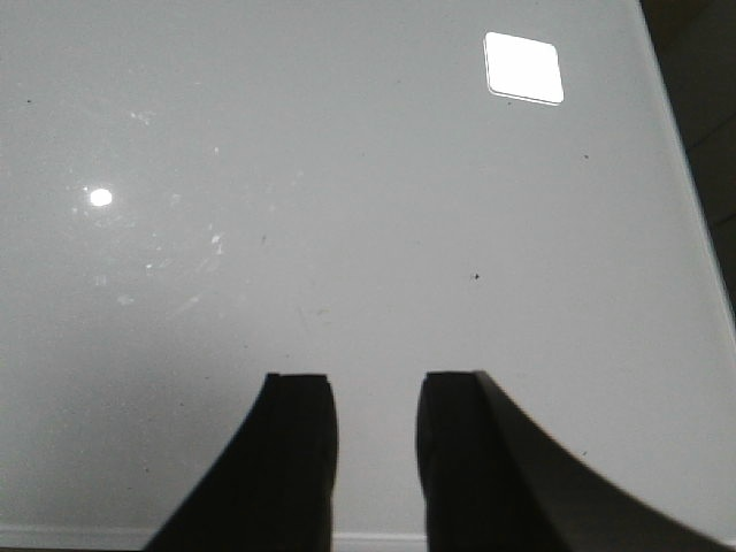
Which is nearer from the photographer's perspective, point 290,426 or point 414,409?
point 290,426

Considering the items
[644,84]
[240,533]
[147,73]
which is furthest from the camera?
[644,84]

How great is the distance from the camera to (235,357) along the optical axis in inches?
13.36

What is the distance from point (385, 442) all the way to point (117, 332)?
0.555 ft

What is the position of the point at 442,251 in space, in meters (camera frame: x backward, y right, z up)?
(-0.404, 0.056, 0.008)

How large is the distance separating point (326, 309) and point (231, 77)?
7.82 inches

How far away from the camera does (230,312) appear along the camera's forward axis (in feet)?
1.151

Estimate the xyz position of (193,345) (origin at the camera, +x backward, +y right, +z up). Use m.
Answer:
(-0.337, -0.101, -0.049)

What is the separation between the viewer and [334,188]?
0.408 meters

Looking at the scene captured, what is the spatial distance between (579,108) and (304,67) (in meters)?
0.243

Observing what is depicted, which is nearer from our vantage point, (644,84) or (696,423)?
(696,423)

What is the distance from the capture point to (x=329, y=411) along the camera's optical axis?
0.328 feet

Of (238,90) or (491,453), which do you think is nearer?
(491,453)

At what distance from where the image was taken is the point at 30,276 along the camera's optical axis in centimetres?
33.4

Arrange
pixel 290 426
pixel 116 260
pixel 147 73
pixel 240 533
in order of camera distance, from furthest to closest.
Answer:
1. pixel 147 73
2. pixel 116 260
3. pixel 290 426
4. pixel 240 533

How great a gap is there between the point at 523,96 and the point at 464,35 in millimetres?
79

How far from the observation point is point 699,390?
0.401m

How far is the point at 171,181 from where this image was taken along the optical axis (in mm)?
382

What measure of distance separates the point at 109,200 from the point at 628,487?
375 millimetres

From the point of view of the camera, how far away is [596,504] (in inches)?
2.81

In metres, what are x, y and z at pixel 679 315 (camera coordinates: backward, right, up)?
(-0.426, 0.235, -0.039)

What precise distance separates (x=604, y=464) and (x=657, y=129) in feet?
1.015

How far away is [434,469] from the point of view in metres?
0.090
